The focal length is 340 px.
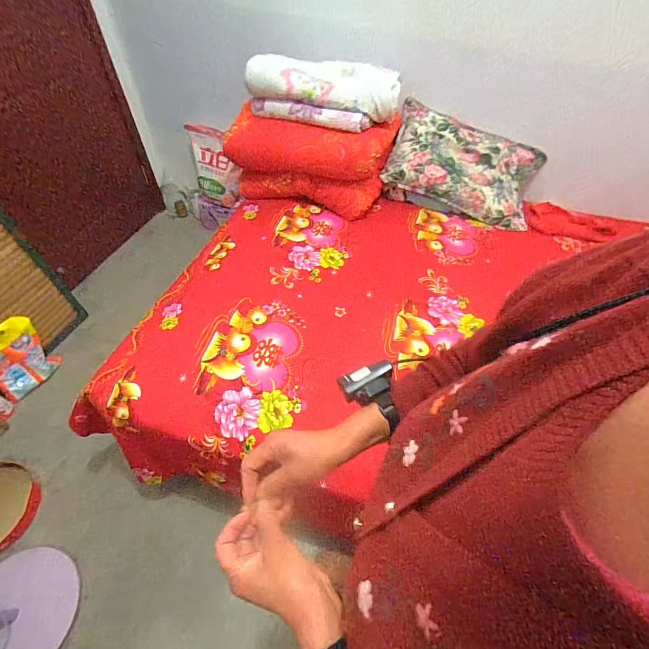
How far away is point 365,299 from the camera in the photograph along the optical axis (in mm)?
1133

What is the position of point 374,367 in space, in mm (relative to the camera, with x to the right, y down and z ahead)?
(62, 54, 430)

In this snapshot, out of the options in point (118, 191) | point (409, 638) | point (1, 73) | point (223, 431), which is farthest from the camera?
point (118, 191)

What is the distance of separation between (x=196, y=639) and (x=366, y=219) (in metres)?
1.50

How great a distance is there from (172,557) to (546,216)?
6.283 feet

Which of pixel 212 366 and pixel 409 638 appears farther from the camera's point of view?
pixel 212 366

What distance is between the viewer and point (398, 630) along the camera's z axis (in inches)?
7.54

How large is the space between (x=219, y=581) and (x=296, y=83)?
1.68 m

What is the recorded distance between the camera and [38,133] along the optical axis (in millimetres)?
1590

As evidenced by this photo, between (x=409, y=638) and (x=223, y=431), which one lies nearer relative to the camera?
(x=409, y=638)

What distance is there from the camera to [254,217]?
1.36m

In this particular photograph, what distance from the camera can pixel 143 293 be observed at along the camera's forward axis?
186.3cm

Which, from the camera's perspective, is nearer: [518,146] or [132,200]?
[518,146]

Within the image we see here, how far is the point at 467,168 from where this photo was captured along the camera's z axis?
139.2 centimetres

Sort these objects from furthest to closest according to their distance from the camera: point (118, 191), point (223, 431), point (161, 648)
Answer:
1. point (118, 191)
2. point (161, 648)
3. point (223, 431)

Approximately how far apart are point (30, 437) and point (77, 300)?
1.996ft

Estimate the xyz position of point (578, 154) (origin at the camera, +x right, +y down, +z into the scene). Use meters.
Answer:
(1.091, -0.729, 1.479)

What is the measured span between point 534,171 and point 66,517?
212.8 cm

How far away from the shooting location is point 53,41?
1396 millimetres

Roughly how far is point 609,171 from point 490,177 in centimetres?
56.3

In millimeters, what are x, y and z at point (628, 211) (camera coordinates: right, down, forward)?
(1352, -503, 1529)

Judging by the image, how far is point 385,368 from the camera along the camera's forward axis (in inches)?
16.93

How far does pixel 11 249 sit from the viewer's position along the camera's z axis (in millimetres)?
1234
